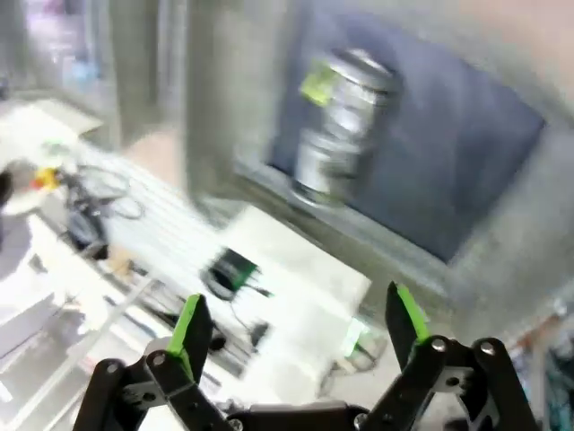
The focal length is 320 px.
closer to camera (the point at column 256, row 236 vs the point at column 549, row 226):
point at column 549, row 226
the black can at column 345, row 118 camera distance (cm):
21.7
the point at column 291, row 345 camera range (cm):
46.2
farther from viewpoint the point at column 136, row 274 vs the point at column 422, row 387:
point at column 136, row 274
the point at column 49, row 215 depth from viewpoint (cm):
89.1
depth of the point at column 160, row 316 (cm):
86.5
